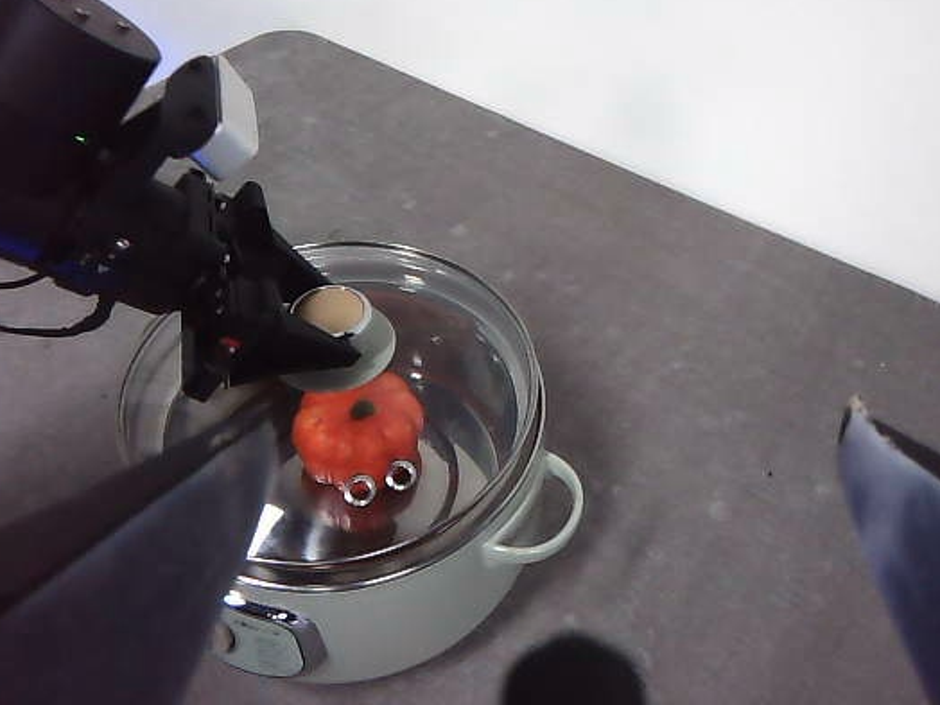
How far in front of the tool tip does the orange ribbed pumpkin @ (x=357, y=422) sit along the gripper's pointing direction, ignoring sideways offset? About 12.8 in along the axis.
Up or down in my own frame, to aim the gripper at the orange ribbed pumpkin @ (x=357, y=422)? Move down.
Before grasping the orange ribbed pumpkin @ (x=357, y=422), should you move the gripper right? no
